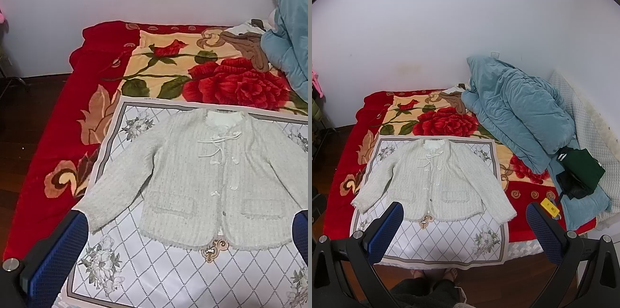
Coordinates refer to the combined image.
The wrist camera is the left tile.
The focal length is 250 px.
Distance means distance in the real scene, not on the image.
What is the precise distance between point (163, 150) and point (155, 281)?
43.4 centimetres

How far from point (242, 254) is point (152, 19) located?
4.289 ft

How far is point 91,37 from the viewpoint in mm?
1302

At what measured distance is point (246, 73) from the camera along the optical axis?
1.036m

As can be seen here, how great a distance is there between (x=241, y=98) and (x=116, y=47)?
2.301ft

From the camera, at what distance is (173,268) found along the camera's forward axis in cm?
64.1

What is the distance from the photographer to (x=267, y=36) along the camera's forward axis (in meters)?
1.006

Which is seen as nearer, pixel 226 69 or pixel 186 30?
pixel 226 69

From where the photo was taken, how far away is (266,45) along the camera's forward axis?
1.011 metres

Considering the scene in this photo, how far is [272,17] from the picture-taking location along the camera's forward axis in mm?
1033

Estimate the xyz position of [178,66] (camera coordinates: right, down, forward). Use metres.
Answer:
(0.107, -0.404, 1.102)

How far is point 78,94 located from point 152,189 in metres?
0.568

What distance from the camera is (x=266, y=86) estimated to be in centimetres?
98.0

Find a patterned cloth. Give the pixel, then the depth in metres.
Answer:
[187, 282], 0.613 metres

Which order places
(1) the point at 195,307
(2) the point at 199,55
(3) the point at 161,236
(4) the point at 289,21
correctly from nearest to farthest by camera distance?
1. (1) the point at 195,307
2. (3) the point at 161,236
3. (4) the point at 289,21
4. (2) the point at 199,55

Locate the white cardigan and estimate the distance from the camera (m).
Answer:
[211,180], 0.780 m

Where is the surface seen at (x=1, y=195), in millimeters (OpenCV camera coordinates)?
(-969, 270, 1341)

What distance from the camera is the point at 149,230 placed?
711 millimetres

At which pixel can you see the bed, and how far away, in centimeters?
(41, 148), 90.9 centimeters

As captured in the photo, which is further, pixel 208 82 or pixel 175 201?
pixel 208 82
